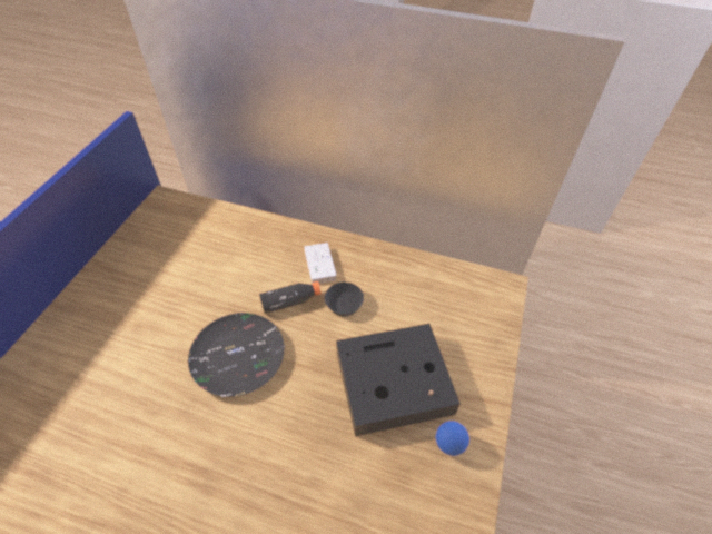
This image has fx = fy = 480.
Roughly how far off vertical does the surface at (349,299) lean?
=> 89°.
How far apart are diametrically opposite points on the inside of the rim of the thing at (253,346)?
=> 19.6 centimeters.
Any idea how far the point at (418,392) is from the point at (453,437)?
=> 10.6 centimeters.
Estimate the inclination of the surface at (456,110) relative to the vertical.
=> 0°.
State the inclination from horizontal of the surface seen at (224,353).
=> 0°.
